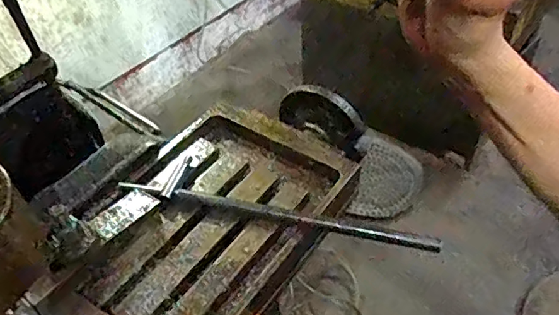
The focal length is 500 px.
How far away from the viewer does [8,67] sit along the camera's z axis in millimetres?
1555

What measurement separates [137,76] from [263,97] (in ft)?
1.856

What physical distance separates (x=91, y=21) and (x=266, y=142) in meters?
1.307

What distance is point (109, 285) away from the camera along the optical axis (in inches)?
21.54

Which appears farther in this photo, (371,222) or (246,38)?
(246,38)

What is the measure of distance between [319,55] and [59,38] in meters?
0.877

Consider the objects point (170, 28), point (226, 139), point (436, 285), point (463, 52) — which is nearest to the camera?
point (463, 52)

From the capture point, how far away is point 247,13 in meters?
2.438

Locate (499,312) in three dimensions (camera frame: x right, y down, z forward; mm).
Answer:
(636, 448, 1434)

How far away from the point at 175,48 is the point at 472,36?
6.462 ft

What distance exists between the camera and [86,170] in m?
0.626

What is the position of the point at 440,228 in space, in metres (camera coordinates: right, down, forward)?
(0.568, 0.249, 1.763)

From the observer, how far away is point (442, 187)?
1.764 metres

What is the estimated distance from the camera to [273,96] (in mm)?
2309

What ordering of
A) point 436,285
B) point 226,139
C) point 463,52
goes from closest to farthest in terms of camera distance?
point 463,52 → point 226,139 → point 436,285

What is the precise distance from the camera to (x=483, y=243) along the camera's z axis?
169.7 centimetres

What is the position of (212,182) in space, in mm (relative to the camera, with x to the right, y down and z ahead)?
(-85, 32, 636)

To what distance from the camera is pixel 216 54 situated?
7.685 ft

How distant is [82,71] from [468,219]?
1449 mm

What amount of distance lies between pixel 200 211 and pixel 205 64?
180.8 cm

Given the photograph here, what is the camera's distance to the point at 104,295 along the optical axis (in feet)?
1.776

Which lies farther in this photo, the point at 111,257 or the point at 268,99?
the point at 268,99

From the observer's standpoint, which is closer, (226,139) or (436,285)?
(226,139)
